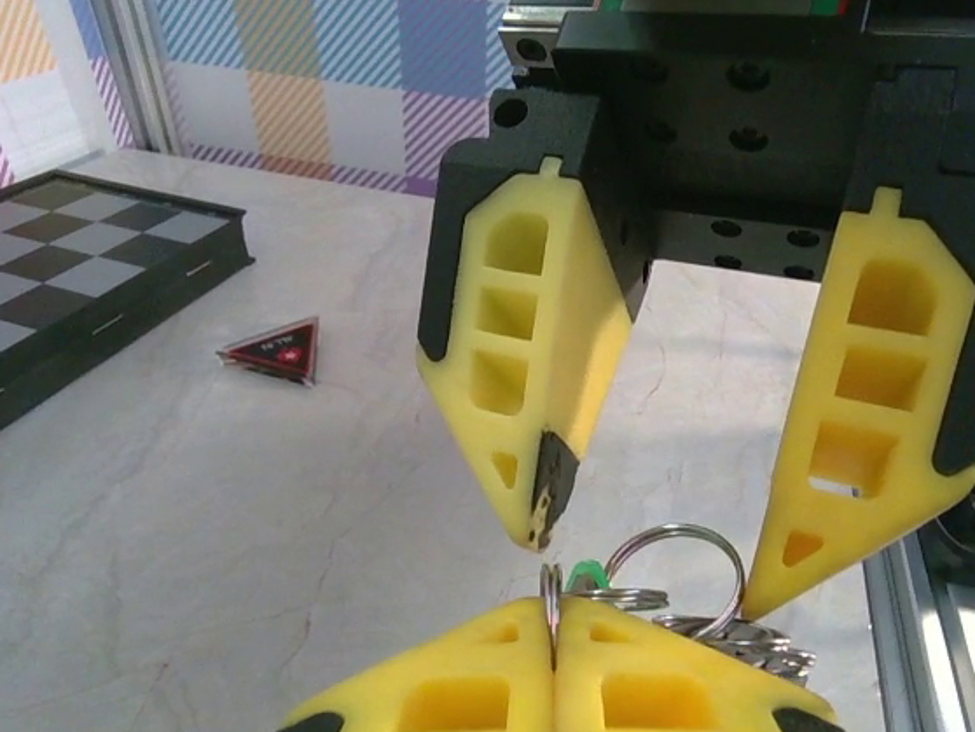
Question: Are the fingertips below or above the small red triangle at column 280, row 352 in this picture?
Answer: Below.

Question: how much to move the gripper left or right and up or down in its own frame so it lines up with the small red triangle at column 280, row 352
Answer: 167 mm left / 99 mm down.

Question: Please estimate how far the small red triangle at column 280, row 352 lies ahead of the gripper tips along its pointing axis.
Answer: ~323 mm.

